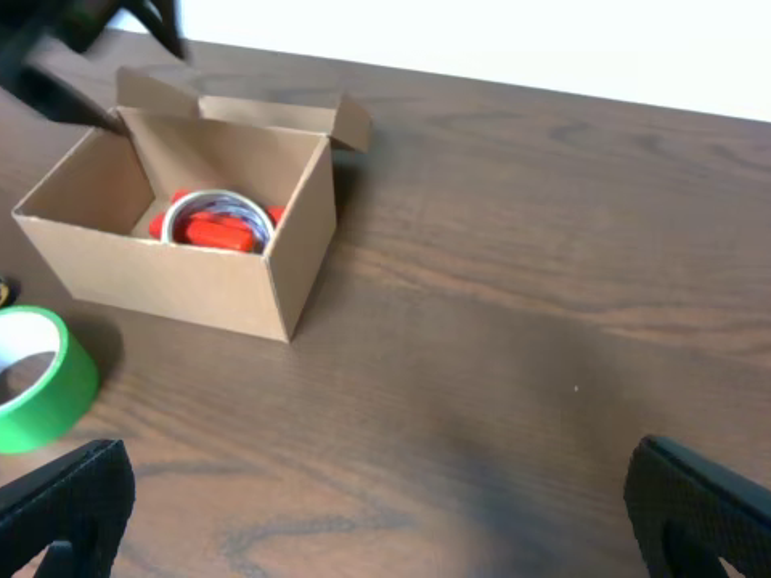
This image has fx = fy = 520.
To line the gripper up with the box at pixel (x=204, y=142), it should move 145 millimeters to the left and 1 millimeter up.
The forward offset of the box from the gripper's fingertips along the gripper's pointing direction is 369 millimeters.
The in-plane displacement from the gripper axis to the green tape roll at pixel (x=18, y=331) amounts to 261 millimeters to the left and 114 millimeters down.
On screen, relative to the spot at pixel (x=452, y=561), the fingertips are higher.
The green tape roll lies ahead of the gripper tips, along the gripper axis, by 254 millimeters.
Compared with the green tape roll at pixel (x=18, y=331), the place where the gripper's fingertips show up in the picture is lower.
